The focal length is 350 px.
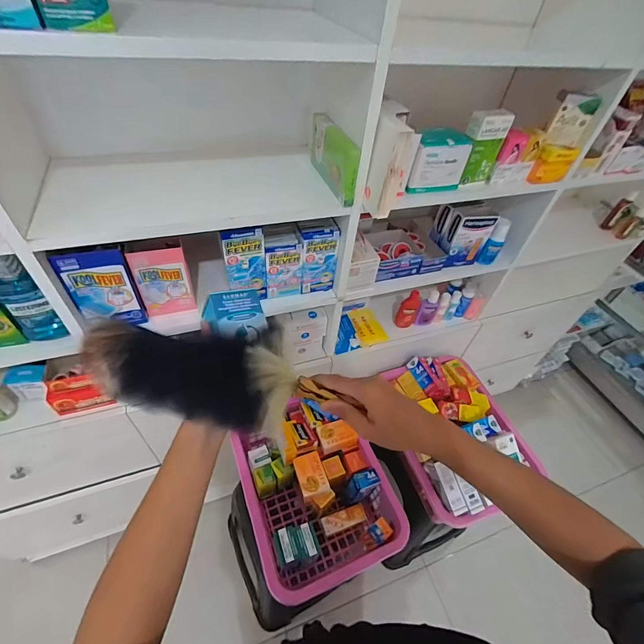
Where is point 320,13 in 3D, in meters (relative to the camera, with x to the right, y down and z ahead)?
(-0.003, -0.526, 0.594)

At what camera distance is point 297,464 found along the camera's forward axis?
2.643 feet

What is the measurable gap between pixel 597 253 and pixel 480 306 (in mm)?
576

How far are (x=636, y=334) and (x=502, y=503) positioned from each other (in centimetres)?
177.5

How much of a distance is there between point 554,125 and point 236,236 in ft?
2.091

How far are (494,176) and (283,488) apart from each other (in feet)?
2.840

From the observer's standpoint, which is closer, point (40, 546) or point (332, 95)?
point (332, 95)

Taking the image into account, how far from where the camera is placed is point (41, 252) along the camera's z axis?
495mm

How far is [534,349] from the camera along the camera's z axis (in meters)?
1.622

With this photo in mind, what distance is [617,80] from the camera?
0.615 meters

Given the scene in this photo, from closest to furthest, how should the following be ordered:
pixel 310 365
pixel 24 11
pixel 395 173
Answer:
pixel 24 11 < pixel 395 173 < pixel 310 365

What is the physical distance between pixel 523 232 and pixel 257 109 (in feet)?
2.233

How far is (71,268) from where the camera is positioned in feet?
1.756

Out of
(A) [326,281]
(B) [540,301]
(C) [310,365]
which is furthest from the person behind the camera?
(B) [540,301]

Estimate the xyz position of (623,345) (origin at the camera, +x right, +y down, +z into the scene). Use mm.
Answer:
(1491, 115, 1720)

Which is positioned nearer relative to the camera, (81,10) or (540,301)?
(81,10)

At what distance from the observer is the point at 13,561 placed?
1033mm

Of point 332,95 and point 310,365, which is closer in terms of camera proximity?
point 332,95

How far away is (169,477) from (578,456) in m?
1.874

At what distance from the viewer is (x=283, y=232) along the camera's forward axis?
2.279ft

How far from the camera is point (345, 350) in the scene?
901 mm

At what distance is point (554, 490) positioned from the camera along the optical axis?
346mm

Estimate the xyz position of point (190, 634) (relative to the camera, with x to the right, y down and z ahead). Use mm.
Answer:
(-370, 877, 976)
